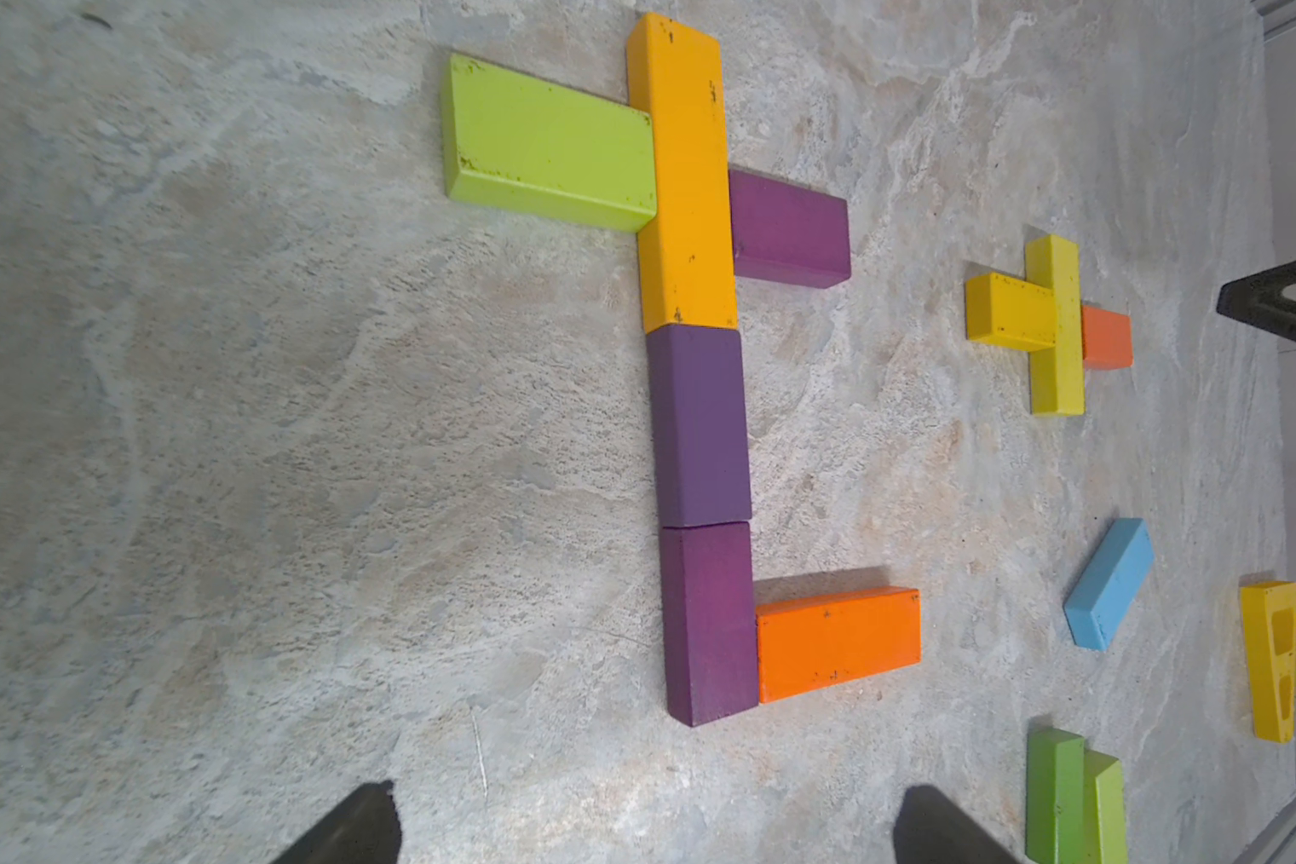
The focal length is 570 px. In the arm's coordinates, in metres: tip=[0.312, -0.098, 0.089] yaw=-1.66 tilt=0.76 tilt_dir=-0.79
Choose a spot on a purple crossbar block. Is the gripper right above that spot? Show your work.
Purple crossbar block: at (699, 417)
Where the gripper would land: (510, 694)
Error right in the image ≈ 0.054 m
Error up in the image ≈ 0.075 m
Image right, in the arm's axes = (cos(yaw), sin(yaw)) = (cos(-1.66), sin(-1.66)) = (-0.089, -0.996)
Image up, in the arm's axes = (-sin(yaw), cos(yaw)) = (0.996, -0.089)
Move = error right × image right + error up × image up = 0.054 × (-0.089, -0.996) + 0.075 × (0.996, -0.089) = (0.070, -0.060) m
Goal = tip + move = (0.312, -0.098) + (0.070, -0.060) = (0.382, -0.158) m
Length of the move = √(0.070² + (-0.060)²) = 0.092 m
Lined up (within 0.02 m)? 0.092 ≥ 0.02, so no
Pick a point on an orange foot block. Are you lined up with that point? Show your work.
Orange foot block: at (836, 637)
Where the gripper would land: (510, 694)
Error right in the image ≈ 0.115 m
Error up in the image ≈ 0.006 m
Image right, in the arm's axes = (cos(yaw), sin(yaw)) = (cos(-1.66), sin(-1.66)) = (-0.089, -0.996)
Image up, in the arm's axes = (-sin(yaw), cos(yaw)) = (0.996, -0.089)
Move = error right × image right + error up × image up = 0.115 × (-0.089, -0.996) + 0.006 × (0.996, -0.089) = (-0.004, -0.115) m
Goal = tip + move = (0.312, -0.098) + (-0.004, -0.115) = (0.308, -0.213) m
Length of the move = √((-0.004)² + (-0.115)²) = 0.115 m
Lined up (within 0.02 m)? 0.115 ≥ 0.02, so no
